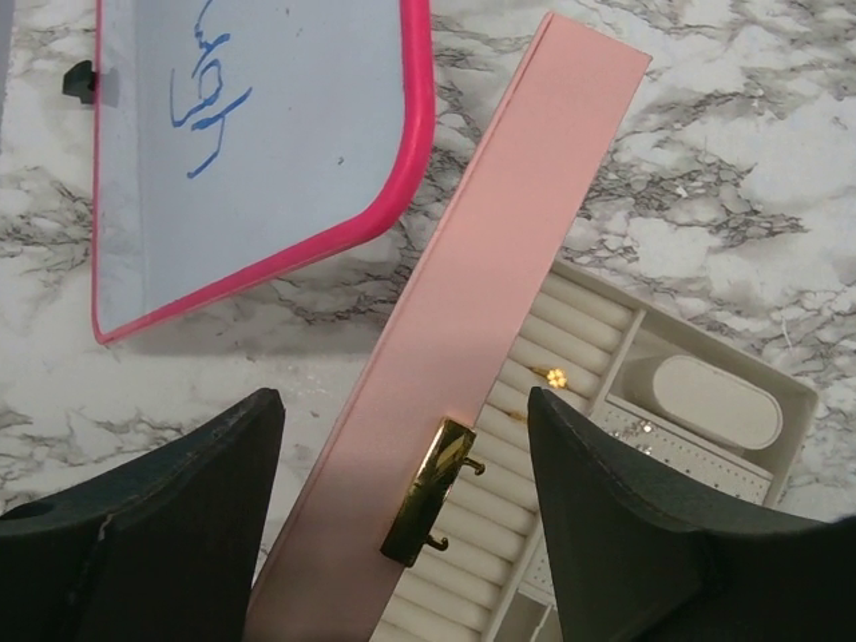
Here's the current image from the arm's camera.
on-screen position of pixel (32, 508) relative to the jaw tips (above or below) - Below.
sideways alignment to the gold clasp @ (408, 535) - Right: 2 millimeters.
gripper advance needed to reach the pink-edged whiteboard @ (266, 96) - 86 millimeters.
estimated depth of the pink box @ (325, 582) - 124 millimeters.
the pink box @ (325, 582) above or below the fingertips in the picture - Below.
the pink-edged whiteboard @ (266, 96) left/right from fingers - Left: 43 millimeters.
